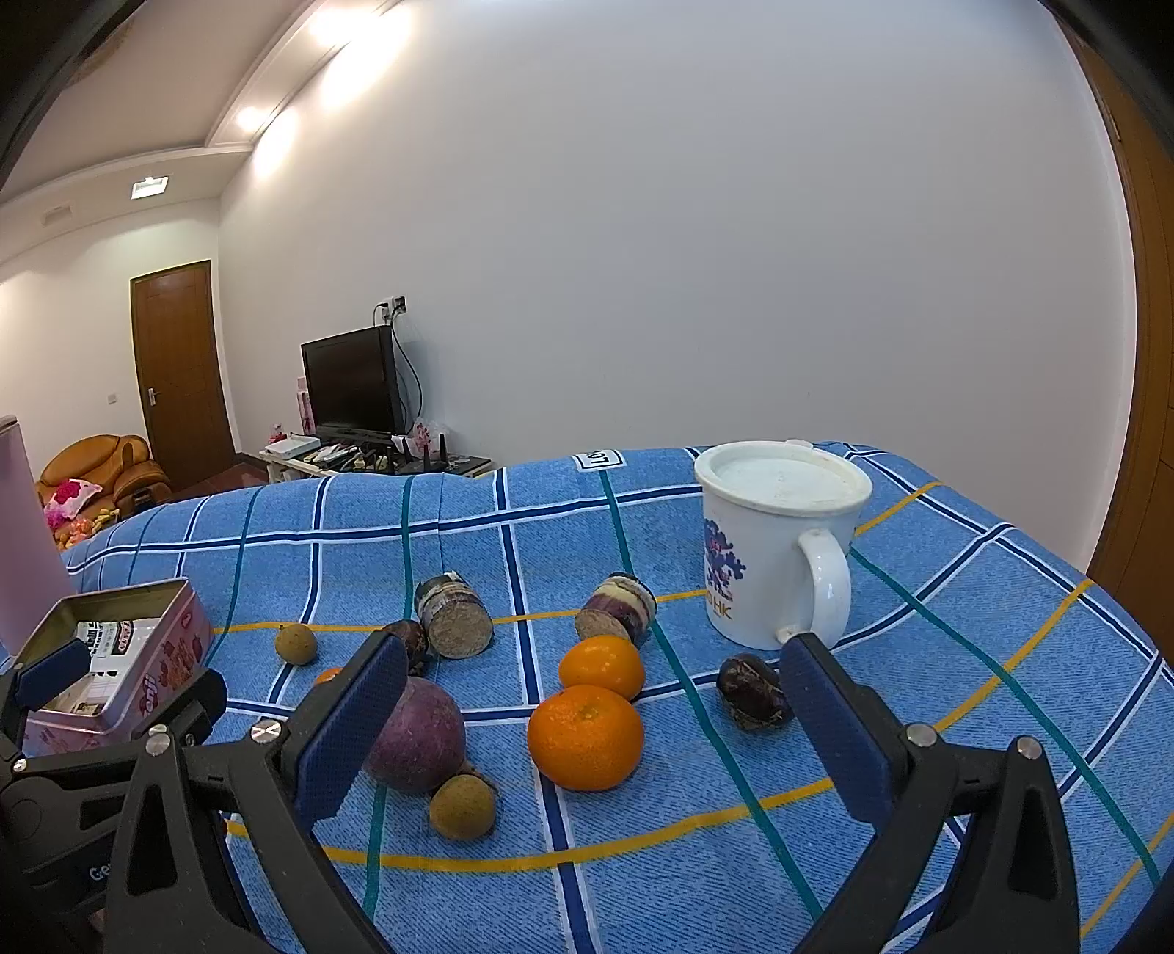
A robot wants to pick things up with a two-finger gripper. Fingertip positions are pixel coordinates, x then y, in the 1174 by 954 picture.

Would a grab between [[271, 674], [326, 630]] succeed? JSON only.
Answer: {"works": true}

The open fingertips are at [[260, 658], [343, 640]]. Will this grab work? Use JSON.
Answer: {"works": true}

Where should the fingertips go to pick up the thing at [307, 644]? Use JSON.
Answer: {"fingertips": [[281, 669], [319, 636]]}

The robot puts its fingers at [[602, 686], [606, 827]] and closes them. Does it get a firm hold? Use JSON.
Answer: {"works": true}

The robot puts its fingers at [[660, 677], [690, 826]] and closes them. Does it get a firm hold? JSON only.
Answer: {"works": false, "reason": "misses"}

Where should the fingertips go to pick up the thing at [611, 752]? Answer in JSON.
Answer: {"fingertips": [[508, 754], [667, 741]]}

